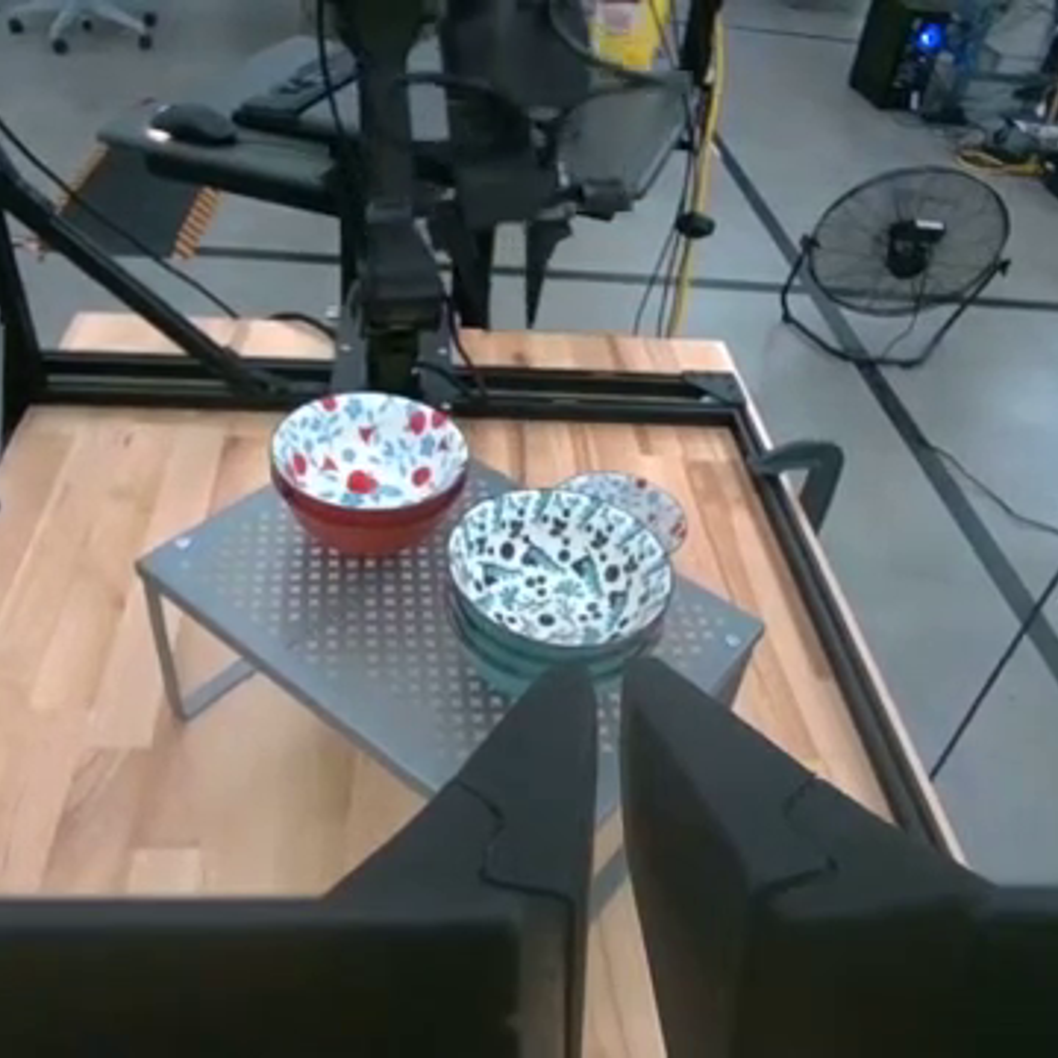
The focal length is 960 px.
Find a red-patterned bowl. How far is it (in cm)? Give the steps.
Pixel: (368, 454)
Edges: (271, 454), (465, 454)
Size in the image = 465 - 271 = 194 px
Actual size ≈ 11.6 cm
Depth = focal length × actual size / size in the image = 960 × 11.6 / 194 = 57.4 cm
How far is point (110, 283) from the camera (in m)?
0.845
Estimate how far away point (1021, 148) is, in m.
4.327
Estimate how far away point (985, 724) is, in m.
1.832
